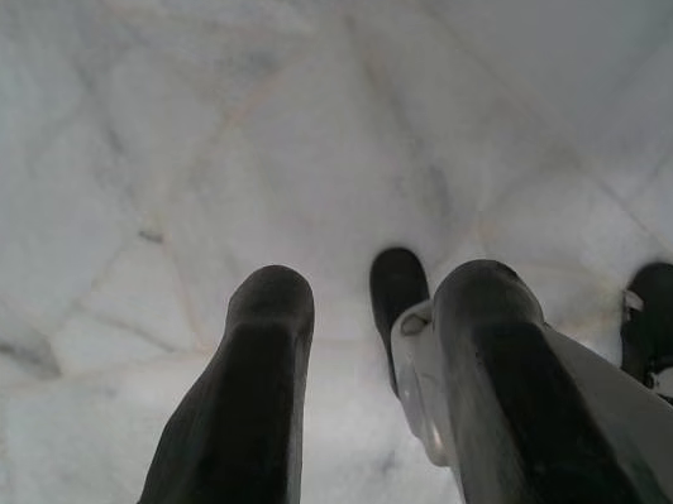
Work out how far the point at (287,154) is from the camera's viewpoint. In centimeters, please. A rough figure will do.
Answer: 60 centimeters
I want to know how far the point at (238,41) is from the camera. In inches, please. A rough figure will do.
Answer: 23 inches
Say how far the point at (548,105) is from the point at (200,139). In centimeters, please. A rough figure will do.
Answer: 40 centimeters
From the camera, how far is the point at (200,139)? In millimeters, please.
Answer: 605 millimeters
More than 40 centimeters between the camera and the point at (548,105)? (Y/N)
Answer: Y
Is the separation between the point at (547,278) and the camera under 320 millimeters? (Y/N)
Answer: N
